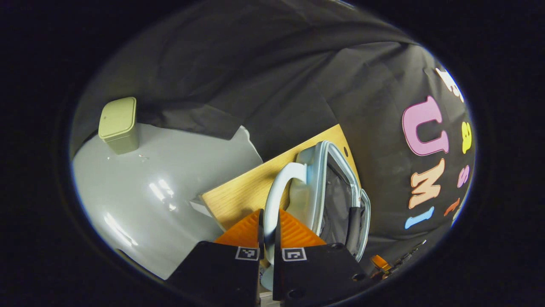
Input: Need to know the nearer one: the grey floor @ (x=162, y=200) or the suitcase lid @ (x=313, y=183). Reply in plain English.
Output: The suitcase lid, by the look of it.
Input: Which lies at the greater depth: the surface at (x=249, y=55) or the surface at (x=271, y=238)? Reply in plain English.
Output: The surface at (x=249, y=55) sits farther back.
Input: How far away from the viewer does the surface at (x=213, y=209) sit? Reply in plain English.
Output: The surface at (x=213, y=209) sits about 0.107 metres away.
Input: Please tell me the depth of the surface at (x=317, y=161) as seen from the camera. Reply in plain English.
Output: Depth: 0.162 metres.
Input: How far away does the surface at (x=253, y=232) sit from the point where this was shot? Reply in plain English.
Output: 0.089 metres or so.
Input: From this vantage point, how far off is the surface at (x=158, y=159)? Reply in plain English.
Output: Maybe 0.575 metres.
